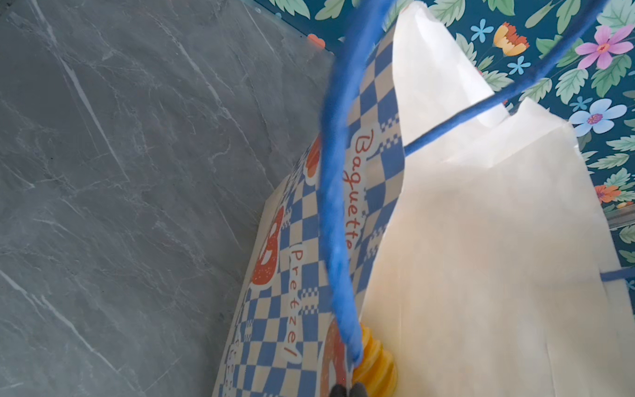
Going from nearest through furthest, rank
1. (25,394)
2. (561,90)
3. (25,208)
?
(25,394)
(25,208)
(561,90)

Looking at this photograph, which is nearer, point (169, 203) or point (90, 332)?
point (90, 332)

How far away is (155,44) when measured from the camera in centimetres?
40.4

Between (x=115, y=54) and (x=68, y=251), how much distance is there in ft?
0.680

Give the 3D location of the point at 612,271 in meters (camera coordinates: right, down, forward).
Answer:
(0.168, 0.039, 0.155)

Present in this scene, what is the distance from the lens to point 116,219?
31.6 centimetres

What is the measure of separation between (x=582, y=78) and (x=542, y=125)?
448 mm

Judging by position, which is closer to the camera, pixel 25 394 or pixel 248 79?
pixel 25 394

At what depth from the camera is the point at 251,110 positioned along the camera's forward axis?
427 millimetres

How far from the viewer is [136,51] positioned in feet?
1.280

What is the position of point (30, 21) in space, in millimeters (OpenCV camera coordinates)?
(-280, -162, 355)

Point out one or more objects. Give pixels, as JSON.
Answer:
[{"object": "blue cord handle", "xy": [332, 231]}]

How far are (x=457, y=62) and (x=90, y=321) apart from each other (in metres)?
0.334

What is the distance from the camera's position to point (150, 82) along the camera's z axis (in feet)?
1.255

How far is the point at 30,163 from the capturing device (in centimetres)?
30.7

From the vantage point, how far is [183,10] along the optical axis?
441 mm

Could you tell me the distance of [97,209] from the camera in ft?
1.026

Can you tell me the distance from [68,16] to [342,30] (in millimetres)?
345
